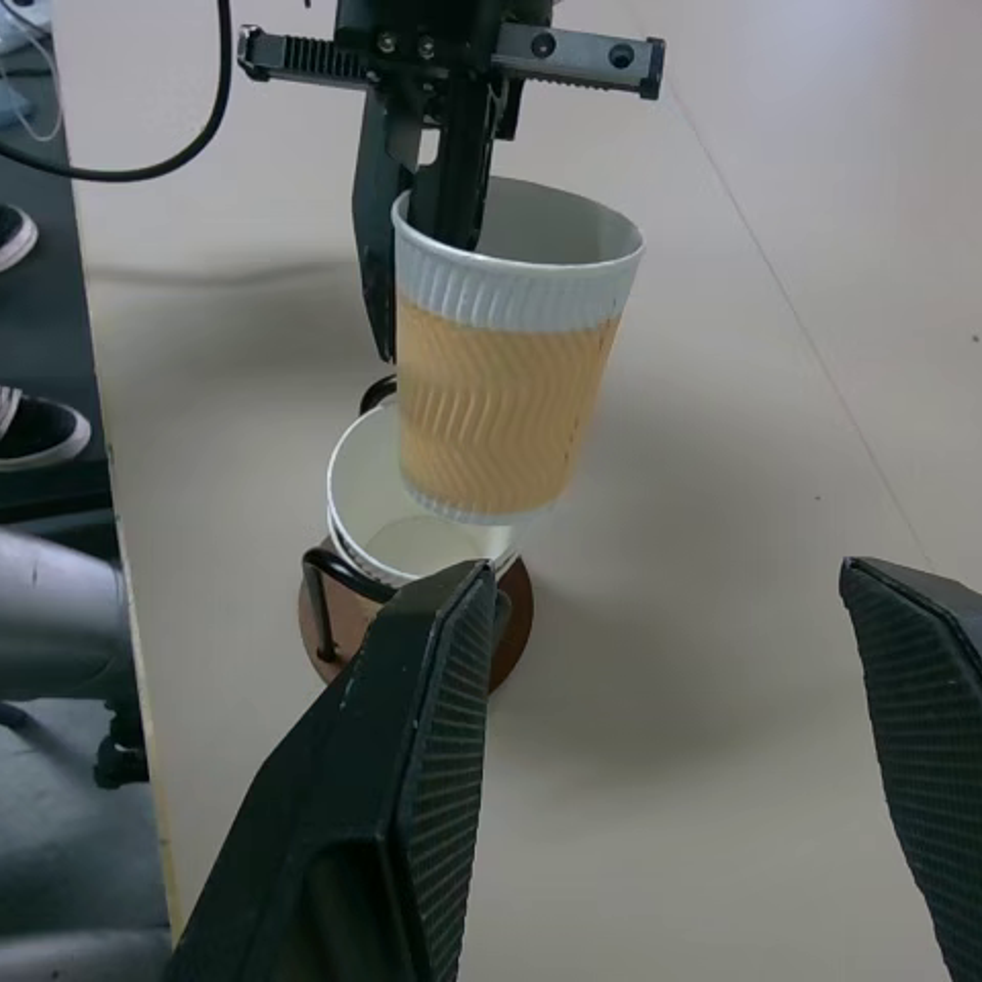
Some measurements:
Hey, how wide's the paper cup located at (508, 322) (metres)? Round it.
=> 0.06 meters
